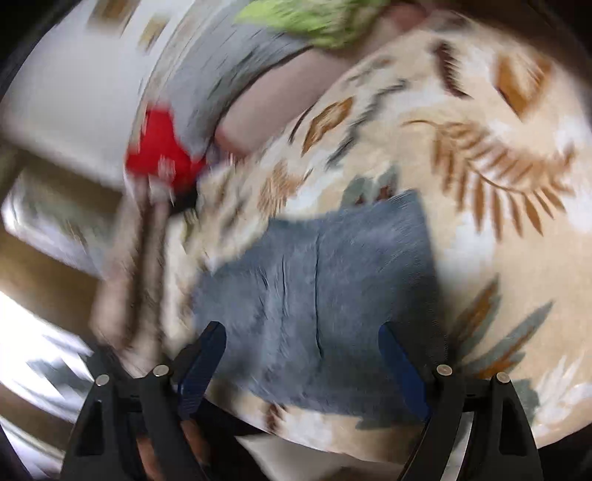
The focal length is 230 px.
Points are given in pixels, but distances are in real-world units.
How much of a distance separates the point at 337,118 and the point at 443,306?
35.3cm

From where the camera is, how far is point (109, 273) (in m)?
0.552

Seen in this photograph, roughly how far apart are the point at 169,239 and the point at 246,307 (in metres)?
0.620

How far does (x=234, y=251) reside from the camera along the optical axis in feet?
1.401

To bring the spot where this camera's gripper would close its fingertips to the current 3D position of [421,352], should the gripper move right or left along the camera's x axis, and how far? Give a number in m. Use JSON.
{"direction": "right", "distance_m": 0.049}

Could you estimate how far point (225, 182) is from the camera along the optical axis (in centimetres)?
70.0

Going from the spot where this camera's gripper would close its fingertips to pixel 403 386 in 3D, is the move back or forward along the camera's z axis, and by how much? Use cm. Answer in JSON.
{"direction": "back", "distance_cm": 5.3}

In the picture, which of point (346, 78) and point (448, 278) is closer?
point (448, 278)

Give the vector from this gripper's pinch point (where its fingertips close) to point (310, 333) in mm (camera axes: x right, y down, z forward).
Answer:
(9, 29, 68)

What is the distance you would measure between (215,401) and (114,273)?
527 millimetres

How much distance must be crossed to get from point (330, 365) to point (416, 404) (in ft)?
0.373

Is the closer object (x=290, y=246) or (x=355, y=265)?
(x=355, y=265)

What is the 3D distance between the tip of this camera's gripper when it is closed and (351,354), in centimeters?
6.0

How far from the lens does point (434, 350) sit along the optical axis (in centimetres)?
11.9

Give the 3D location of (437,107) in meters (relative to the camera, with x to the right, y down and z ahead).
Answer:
(0.157, -0.174, 0.177)

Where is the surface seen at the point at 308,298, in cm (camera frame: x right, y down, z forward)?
(0.9, 3.7, 21.6)

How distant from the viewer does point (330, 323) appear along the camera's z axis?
0.182 metres

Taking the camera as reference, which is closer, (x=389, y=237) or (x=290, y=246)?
(x=389, y=237)

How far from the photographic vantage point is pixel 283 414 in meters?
0.205

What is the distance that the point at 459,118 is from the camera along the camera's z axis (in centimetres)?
15.1

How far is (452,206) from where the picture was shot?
14.2cm

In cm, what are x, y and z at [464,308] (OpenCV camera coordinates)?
(10.7, 3.1, 11.8)

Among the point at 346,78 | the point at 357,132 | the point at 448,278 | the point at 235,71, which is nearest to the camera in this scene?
the point at 448,278

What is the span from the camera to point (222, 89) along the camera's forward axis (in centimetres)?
49.0

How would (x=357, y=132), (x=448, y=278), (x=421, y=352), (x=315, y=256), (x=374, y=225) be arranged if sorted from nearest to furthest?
1. (x=421, y=352)
2. (x=448, y=278)
3. (x=374, y=225)
4. (x=315, y=256)
5. (x=357, y=132)

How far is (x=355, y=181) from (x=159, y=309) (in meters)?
0.688

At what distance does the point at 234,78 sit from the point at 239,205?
0.378 metres
